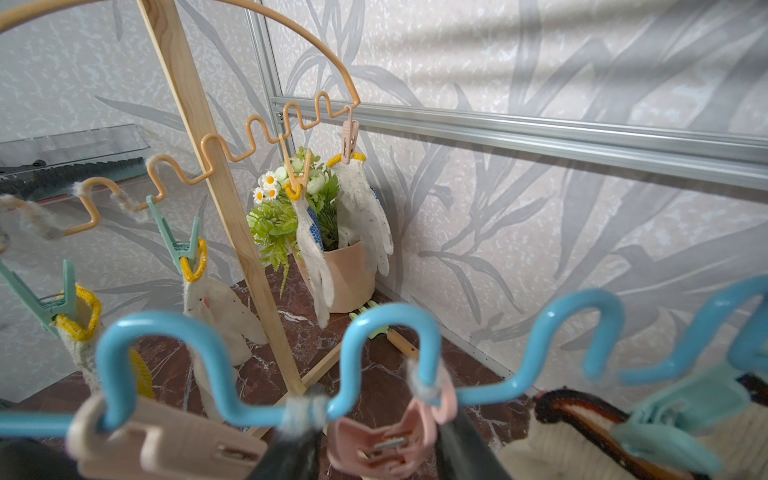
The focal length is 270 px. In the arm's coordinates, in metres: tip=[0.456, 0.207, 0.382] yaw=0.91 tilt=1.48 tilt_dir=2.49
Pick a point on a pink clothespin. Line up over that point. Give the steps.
Pink clothespin: at (350, 127)
Where the gripper would land: (376, 395)
Error right in the image ≈ -0.038 m
Error up in the image ≈ 0.354 m
Image right, in the arm's axes = (cos(yaw), sin(yaw)) = (cos(0.91), sin(0.91)) = (0.614, 0.790)
Image up, in the arm's axes = (-sin(yaw), cos(yaw)) = (-0.790, 0.614)
Move = error right × image right + error up × image up = -0.038 × (0.614, 0.790) + 0.354 × (-0.790, 0.614) = (-0.303, 0.187) m
New position = tip + move = (0.456, 0.207) + (-0.303, 0.187) = (0.153, 0.394) m
Length of the move = √((-0.303)² + 0.187²) = 0.356 m
Already lined up (within 0.02 m)? 0.356 ≥ 0.02, so no
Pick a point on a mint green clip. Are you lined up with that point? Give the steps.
Mint green clip: at (180, 249)
Where the gripper would land: (376, 395)
Error right in the image ≈ -0.195 m
Error up in the image ≈ 0.163 m
Image right, in the arm's axes = (cos(yaw), sin(yaw)) = (cos(0.91), sin(0.91)) = (0.614, 0.790)
Image up, in the arm's axes = (-sin(yaw), cos(yaw)) = (-0.790, 0.614)
Move = error right × image right + error up × image up = -0.195 × (0.614, 0.790) + 0.163 × (-0.790, 0.614) = (-0.249, -0.054) m
New position = tip + move = (0.456, 0.207) + (-0.249, -0.054) = (0.207, 0.153) m
Length of the move = √((-0.249)² + (-0.054)²) = 0.255 m
Lined up (within 0.02 m)? 0.255 ≥ 0.02, so no
